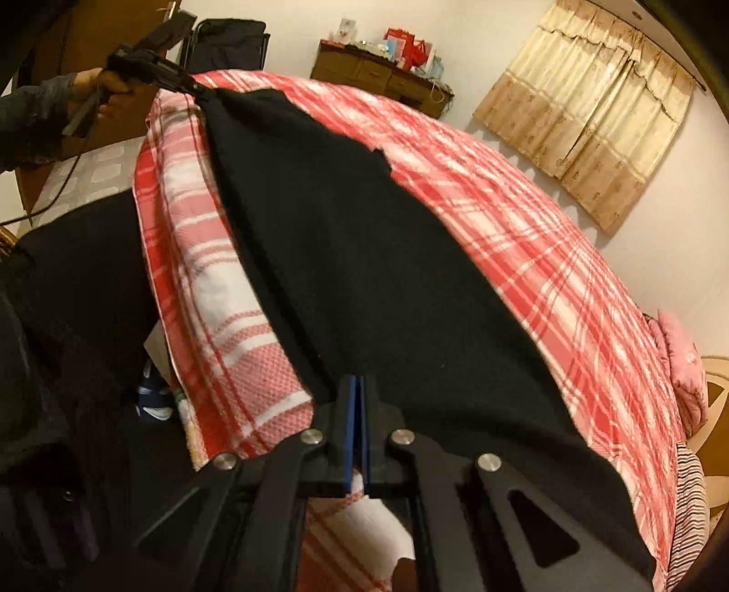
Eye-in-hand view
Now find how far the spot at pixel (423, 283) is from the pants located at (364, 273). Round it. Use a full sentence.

The spot at pixel (423, 283) lies at a distance from the pants located at (364, 273) of about 0.04 m.

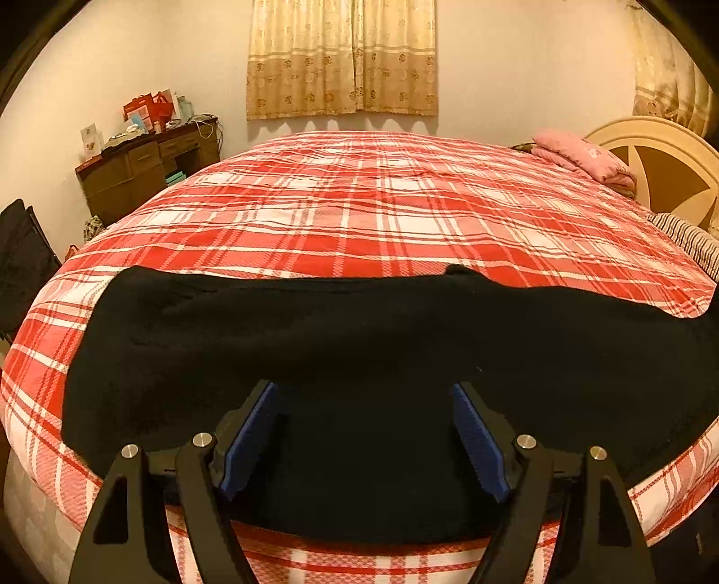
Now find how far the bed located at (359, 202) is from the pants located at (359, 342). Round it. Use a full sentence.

The bed located at (359, 202) lies at a distance from the pants located at (359, 342) of about 0.25 m.

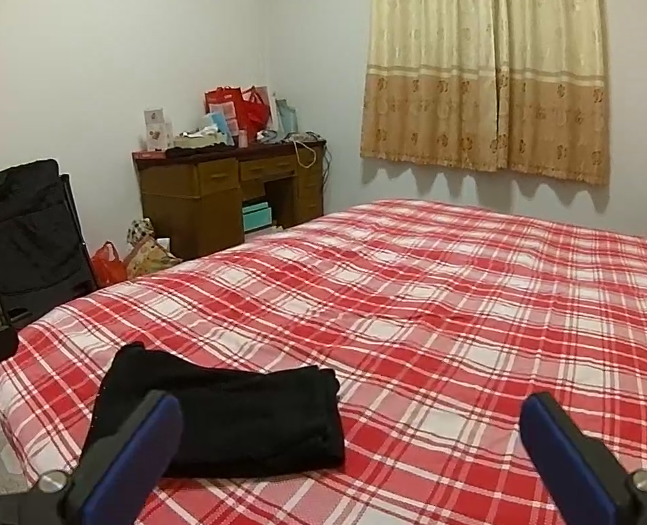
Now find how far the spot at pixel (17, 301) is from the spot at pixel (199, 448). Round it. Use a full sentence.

The spot at pixel (17, 301) lies at a distance from the spot at pixel (199, 448) of about 1.74 m.

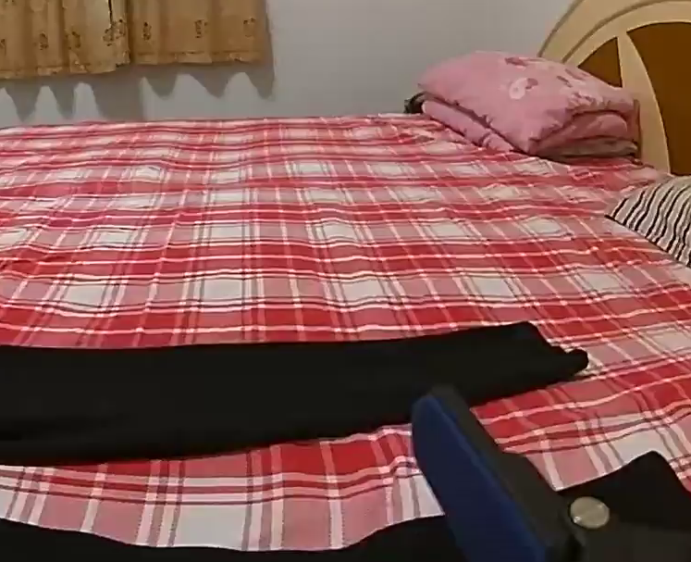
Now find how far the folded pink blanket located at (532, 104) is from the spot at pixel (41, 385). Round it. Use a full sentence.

The folded pink blanket located at (532, 104) lies at a distance from the spot at pixel (41, 385) of about 1.19 m.

